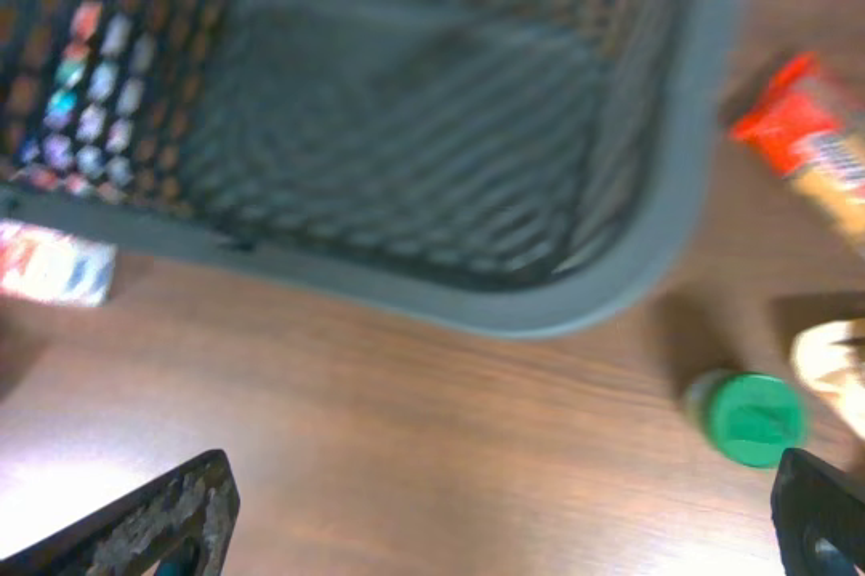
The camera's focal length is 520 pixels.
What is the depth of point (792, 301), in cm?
44.8
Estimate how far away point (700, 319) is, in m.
0.452
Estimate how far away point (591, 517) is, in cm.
44.2
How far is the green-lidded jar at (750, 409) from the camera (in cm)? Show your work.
True span ≈ 6.6 cm
Opposite edges: (712, 443), (783, 381)
Span in the image = sqrt((783 - 712)^2 + (443 - 381)^2) = 94 px
Distance = focal length * true span / span in the image = 520 * 6.6 / 94 = 36.5 cm
